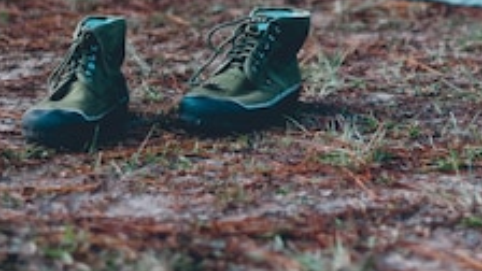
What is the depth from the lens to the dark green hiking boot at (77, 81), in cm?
277.1
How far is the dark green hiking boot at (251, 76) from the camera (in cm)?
289.8
